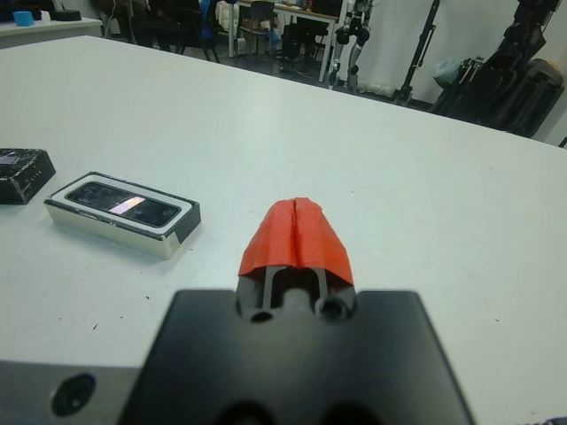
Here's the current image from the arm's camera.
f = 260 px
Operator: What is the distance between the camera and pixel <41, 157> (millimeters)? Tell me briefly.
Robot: That's 238 millimetres.
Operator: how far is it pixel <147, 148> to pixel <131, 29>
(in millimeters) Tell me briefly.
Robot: Just about 3038 millimetres.
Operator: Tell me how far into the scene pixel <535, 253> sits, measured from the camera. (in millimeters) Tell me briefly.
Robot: Pixel <535, 253> sits about 261 millimetres away.
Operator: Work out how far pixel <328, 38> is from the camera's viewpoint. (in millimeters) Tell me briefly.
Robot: Roughly 2856 millimetres.
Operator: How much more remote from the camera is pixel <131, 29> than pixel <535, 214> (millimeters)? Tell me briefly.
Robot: Around 2094 millimetres deeper.
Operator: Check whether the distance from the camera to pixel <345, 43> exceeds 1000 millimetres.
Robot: yes
